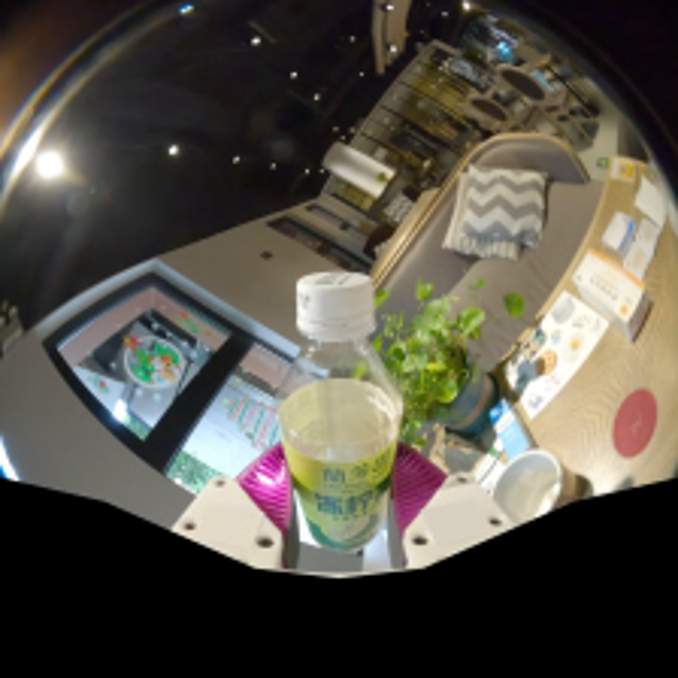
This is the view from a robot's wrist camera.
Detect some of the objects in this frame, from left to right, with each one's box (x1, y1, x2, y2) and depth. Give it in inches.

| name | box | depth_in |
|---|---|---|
| framed display screen | [45, 275, 291, 493] | 46.8 |
| white cylindrical lamp | [324, 142, 397, 200] | 166.6 |
| green potted plant | [375, 281, 524, 448] | 14.3 |
| gray chevron pillow | [442, 173, 521, 260] | 43.5 |
| gray chevron pillow | [460, 166, 545, 248] | 33.1 |
| white printed paper | [472, 454, 499, 484] | 13.9 |
| white printed paper | [478, 460, 505, 493] | 12.7 |
| white printed paper | [505, 291, 608, 418] | 13.2 |

